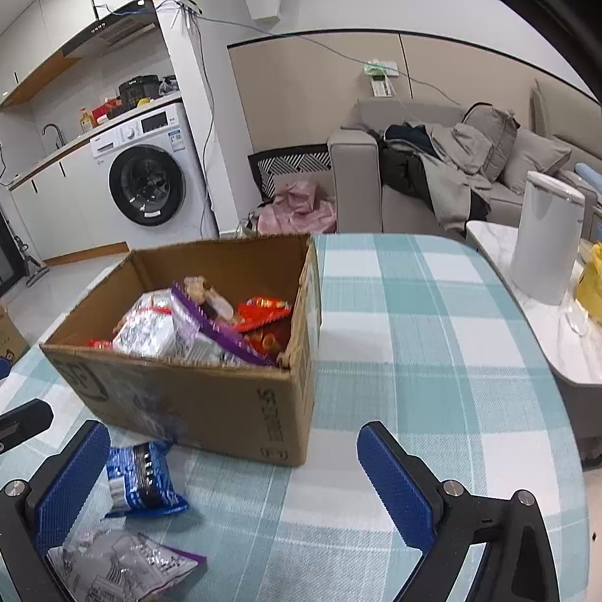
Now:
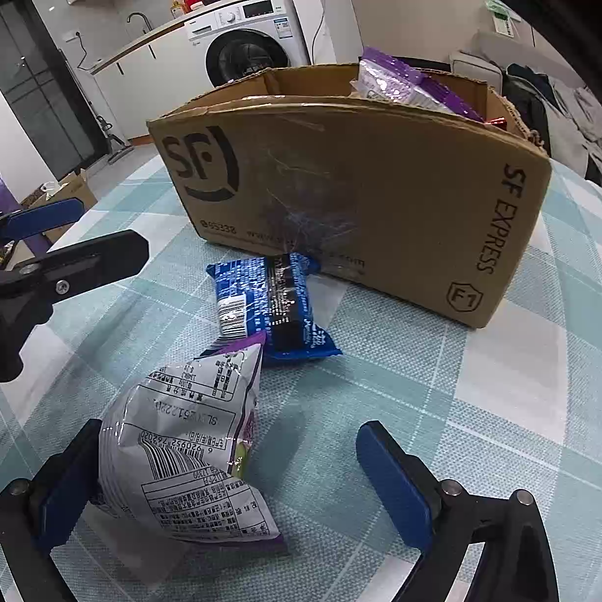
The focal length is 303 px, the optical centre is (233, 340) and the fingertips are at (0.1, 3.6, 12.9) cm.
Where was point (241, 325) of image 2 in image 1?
[123, 498]
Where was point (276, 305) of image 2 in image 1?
[143, 484]
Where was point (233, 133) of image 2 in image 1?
[93, 369]
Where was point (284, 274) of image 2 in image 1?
[145, 461]
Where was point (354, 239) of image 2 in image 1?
[190, 428]
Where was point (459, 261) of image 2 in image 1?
[258, 438]
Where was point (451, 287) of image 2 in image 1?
[262, 450]
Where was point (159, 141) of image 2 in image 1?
[52, 358]
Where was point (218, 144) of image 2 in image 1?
[87, 372]
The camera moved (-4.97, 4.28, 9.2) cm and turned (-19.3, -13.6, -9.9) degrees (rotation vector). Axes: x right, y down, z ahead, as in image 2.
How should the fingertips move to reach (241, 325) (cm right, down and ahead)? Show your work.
Same point in image 1: (123, 498)
Lens distortion: too large to triangulate
Depth ≈ 15.3 cm
Right of the camera = (x - centre x) * depth / focal length = (241 - 233) * 15.3 / 303 = 0.4 cm
Down from the camera = (y - centre y) * depth / focal length = (325 - 340) * 15.3 / 303 = -0.8 cm
From the fingertips = (right, down, depth) - fingertips = (0.4, -0.8, 15.3) - (0.1, 3.6, 12.9) = (0.3, -4.4, 2.4) cm
Between the fingers? no
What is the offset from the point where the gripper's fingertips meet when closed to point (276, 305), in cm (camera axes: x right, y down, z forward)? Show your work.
Same point in image 1: (143, 484)
Lens distortion: too large to triangulate
Depth ≈ 15.0 cm
Right of the camera = (x - centre x) * depth / focal length = (276 - 233) * 15.0 / 303 = 2.1 cm
Down from the camera = (y - centre y) * depth / focal length = (305 - 340) * 15.0 / 303 = -1.7 cm
From the fingertips = (right, down, depth) - fingertips = (2.1, -1.7, 15.0) - (0.1, 3.6, 12.9) = (2.0, -5.3, 2.1) cm
Between the fingers? no
